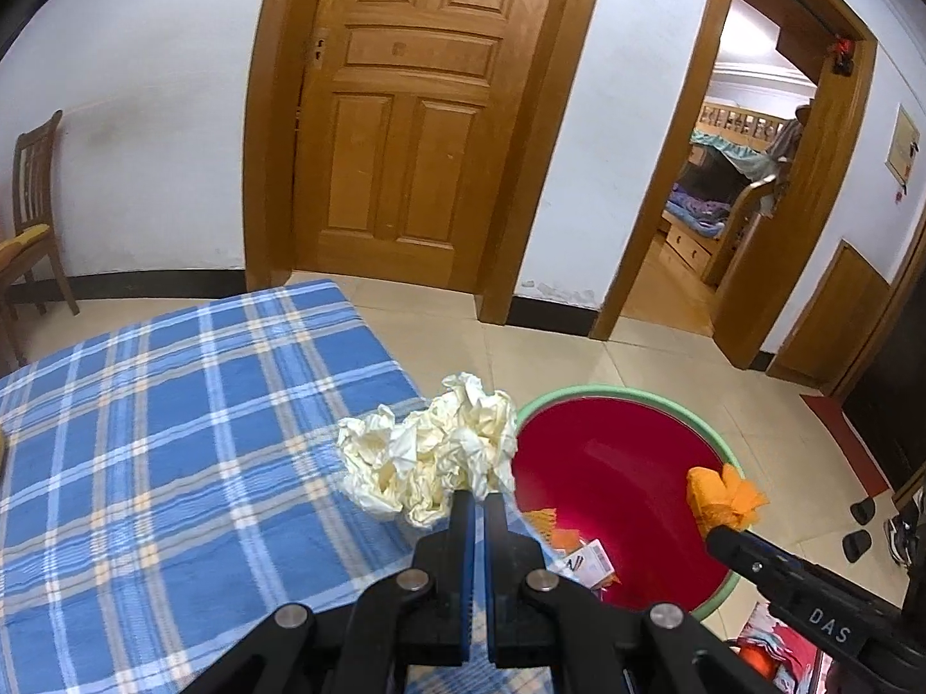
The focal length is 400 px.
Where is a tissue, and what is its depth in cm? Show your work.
Pixel: (407, 468)
Edge pixels: (344, 490), (516, 421)
Size in pixels = sqrt((516 - 344)^2 + (490 - 421)^2) = 185 px
Actual size ≈ 6.6 cm
Distance = focal length * actual size / size in pixels = 400 * 6.6 / 185 = 14.3 cm
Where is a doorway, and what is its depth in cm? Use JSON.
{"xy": [417, 70], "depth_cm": 96.8}
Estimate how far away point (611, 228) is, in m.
1.216
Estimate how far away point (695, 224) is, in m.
2.836
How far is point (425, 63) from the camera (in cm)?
95.2
